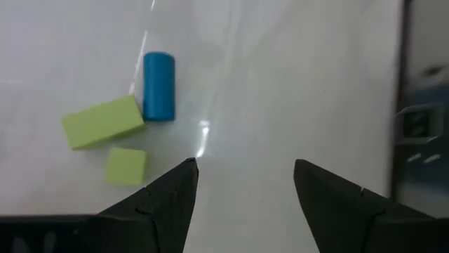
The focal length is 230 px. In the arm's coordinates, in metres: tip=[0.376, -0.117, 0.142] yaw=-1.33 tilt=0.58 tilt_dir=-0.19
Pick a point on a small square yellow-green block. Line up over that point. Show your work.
Small square yellow-green block: at (127, 166)
Where the gripper would land: (202, 168)
Error right in the image ≈ -0.069 m
Error up in the image ≈ 0.000 m
Image right, in the arm's axes = (cos(yaw), sin(yaw)) = (cos(-1.33), sin(-1.33)) = (0.238, -0.971)
Image up, in the arm's axes = (-sin(yaw), cos(yaw)) = (0.971, 0.238)
Move = error right × image right + error up × image up = -0.069 × (0.238, -0.971) + 0.000 × (0.971, 0.238) = (-0.016, 0.067) m
Goal = tip + move = (0.376, -0.117) + (-0.016, 0.067) = (0.360, -0.050) m
Length of the move = √((-0.016)² + 0.067²) = 0.069 m
Lined up before moving (within 0.02 m)? 0.069 ≥ 0.02, so no
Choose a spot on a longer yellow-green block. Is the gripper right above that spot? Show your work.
Longer yellow-green block: at (102, 121)
Where the gripper would land: (202, 168)
Error right in the image ≈ -0.090 m
Error up in the image ≈ 0.037 m
Image right, in the arm's axes = (cos(yaw), sin(yaw)) = (cos(-1.33), sin(-1.33)) = (0.238, -0.971)
Image up, in the arm's axes = (-sin(yaw), cos(yaw)) = (0.971, 0.238)
Move = error right × image right + error up × image up = -0.090 × (0.238, -0.971) + 0.037 × (0.971, 0.238) = (0.015, 0.096) m
Goal = tip + move = (0.376, -0.117) + (0.015, 0.096) = (0.391, -0.021) m
Length of the move = √(0.015² + 0.096²) = 0.097 m
Lined up (within 0.02 m)? 0.097 ≥ 0.02, so no
